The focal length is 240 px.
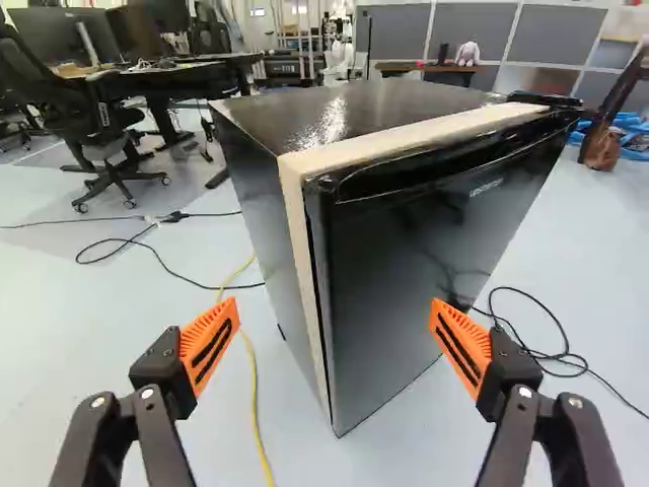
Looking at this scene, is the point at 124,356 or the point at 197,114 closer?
the point at 124,356

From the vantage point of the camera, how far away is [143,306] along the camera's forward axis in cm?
106.4

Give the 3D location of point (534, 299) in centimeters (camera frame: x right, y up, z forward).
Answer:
(89.5, -20.6, 106.8)

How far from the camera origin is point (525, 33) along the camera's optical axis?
2.470 metres

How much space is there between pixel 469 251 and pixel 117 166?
9.129 feet

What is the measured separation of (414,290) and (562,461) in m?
0.290

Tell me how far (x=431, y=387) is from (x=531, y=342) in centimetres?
46.3

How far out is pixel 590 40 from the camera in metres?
2.375

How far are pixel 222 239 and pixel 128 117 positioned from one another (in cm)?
113.6

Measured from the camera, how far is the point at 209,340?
0.139 m

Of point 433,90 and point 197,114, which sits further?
point 197,114

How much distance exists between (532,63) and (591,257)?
2.667 meters

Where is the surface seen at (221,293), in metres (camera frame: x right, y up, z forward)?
(-0.515, -0.185, 1.108)

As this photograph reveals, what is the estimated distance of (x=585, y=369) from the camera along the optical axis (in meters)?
0.838

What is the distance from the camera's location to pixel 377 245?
25.8 centimetres

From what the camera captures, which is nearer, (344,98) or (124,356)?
(344,98)

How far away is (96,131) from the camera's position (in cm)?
134.6

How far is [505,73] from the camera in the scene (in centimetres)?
272.5

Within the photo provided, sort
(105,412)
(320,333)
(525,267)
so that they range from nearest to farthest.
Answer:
(105,412) < (320,333) < (525,267)

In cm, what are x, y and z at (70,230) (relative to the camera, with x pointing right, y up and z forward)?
(-170.5, 14.7, 152.5)

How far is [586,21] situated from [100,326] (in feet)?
15.308

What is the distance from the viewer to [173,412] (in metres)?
0.110

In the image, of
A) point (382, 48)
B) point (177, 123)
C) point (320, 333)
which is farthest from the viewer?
point (177, 123)
